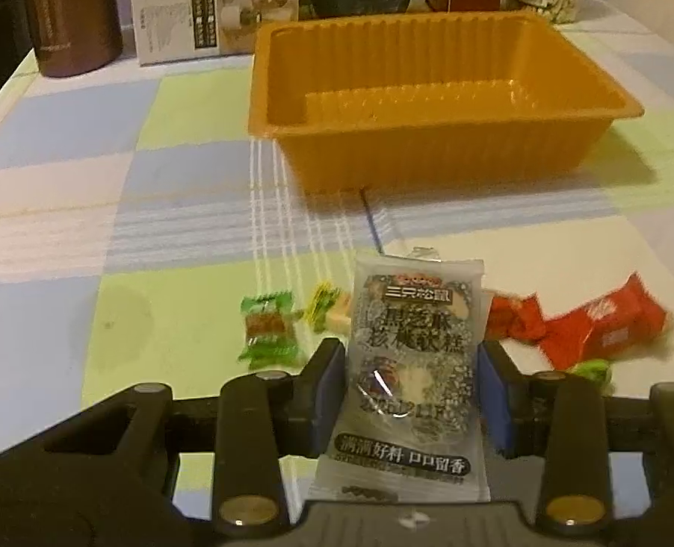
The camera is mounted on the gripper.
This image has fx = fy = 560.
Depth reading at pixel (587, 27)?
(1) 29.5 cm (2) 63.4 cm
Answer: 2
Depth reading at pixel (47, 101)?
(1) 26.2 cm (2) 103.4 cm (3) 52.1 cm
Answer: 3
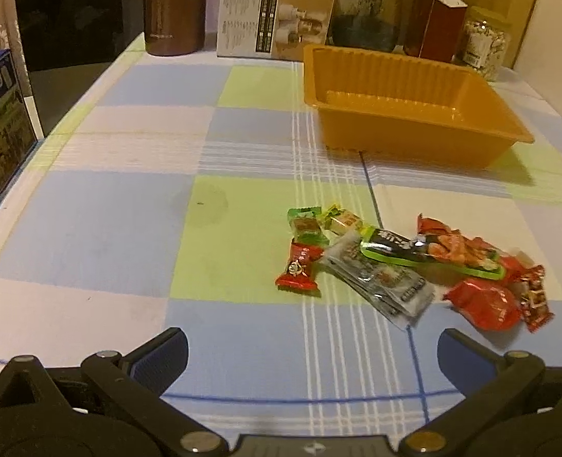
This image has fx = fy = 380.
Depth reading at pixel (202, 401)?
(1) 10.5 cm (2) 22.1 cm (3) 15.2 cm (4) 7.2 cm
Answer: 2
Depth reading at pixel (115, 33)?
(1) 76.6 cm (2) 35.7 cm
Answer: 1
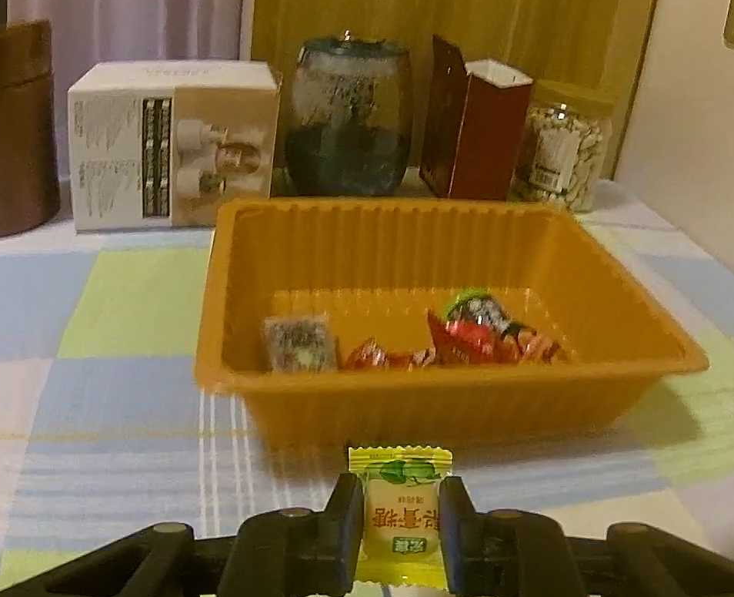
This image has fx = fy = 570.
Depth reading at pixel (649, 501)?
(1) 66.4 cm (2) 27.6 cm (3) 42.8 cm (4) 103.0 cm
Answer: 2
Depth reading at pixel (554, 467)?
(1) 29.6 cm (2) 59.2 cm (3) 14.8 cm (4) 7.4 cm
Answer: 1
